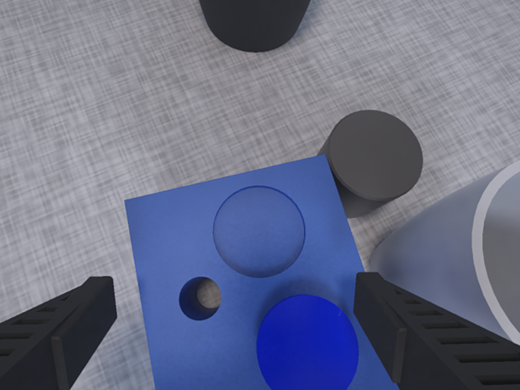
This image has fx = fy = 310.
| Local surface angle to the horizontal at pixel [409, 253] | 84 deg |
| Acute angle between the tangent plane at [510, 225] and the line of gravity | 7 deg |
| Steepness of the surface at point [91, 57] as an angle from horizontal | 0 deg |
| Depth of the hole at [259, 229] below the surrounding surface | 4 mm |
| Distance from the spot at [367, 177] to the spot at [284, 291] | 78 mm |
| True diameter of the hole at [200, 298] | 19 mm |
